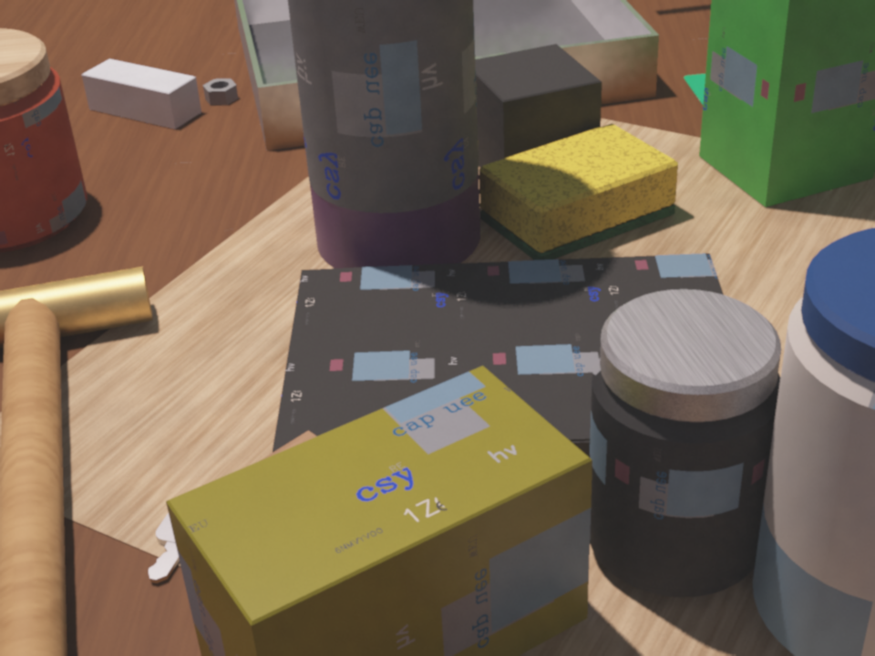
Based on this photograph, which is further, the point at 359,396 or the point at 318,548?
the point at 359,396

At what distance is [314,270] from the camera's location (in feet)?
2.09

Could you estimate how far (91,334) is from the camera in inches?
24.31

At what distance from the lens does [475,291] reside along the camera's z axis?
0.61 meters

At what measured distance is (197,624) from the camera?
1.417 feet

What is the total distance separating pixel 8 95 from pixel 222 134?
171 millimetres

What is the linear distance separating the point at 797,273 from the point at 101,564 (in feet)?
1.18

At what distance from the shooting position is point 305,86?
60.4 centimetres

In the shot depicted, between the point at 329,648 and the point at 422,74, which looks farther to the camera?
the point at 422,74

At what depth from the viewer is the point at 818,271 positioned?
1.249 ft

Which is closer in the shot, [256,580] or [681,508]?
[256,580]

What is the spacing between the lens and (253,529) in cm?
39.0

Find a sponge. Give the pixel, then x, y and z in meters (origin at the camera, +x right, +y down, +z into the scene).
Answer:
(577, 191), at (0.071, -0.069, 0.643)

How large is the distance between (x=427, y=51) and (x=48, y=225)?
0.24 m

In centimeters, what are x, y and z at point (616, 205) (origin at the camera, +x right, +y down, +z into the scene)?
(9.3, -6.4, 65.6)

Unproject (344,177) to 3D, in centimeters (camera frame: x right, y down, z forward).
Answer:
(-4.5, -7.3, 61.5)

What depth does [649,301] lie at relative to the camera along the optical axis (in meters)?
0.44

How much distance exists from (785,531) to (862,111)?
340 millimetres

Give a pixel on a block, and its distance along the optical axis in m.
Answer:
(142, 93), 0.797 m
